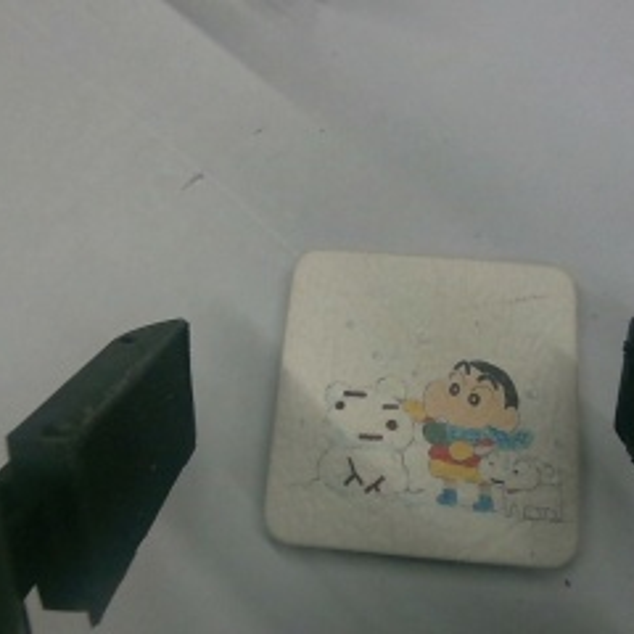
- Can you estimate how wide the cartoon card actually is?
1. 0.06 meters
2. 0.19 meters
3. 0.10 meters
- 1
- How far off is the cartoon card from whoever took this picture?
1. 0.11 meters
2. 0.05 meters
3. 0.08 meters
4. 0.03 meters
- 1
